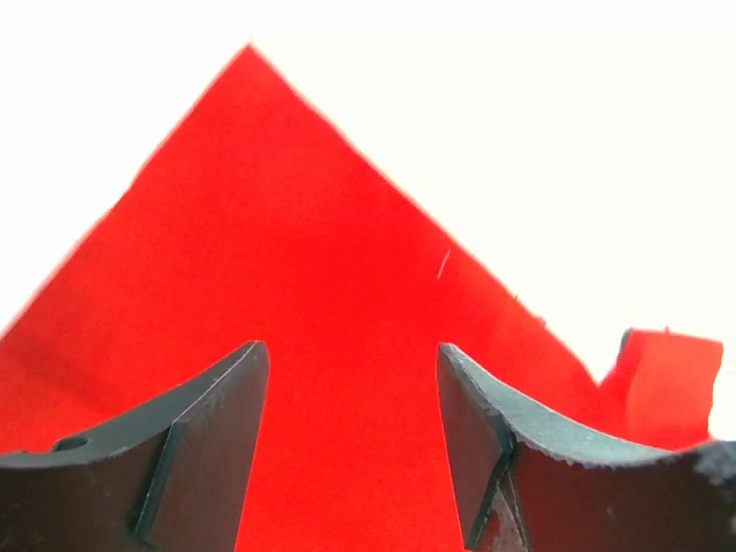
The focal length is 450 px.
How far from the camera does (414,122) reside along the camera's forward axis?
1.016ft

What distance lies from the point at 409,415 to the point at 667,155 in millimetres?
352

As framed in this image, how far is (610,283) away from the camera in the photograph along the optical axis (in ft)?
1.294

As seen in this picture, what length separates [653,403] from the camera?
0.422 m

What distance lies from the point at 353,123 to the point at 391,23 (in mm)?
77

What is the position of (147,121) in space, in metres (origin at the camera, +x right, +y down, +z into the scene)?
(-0.124, -0.086, 0.242)

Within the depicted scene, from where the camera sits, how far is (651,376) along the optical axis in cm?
42.0

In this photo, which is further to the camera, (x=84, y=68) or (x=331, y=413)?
(x=331, y=413)

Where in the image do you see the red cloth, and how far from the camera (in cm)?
(265, 265), 26.7 cm

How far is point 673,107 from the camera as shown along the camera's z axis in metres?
0.390

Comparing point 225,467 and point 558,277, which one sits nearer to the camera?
point 225,467

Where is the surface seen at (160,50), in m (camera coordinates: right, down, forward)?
(-0.118, -0.126, 0.244)

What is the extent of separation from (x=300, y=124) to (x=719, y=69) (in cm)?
32.6

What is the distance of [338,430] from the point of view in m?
0.287

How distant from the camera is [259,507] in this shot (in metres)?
0.268

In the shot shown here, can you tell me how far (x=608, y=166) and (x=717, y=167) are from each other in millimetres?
127

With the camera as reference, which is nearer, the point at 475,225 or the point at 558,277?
the point at 475,225

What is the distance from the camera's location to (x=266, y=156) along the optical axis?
0.267m
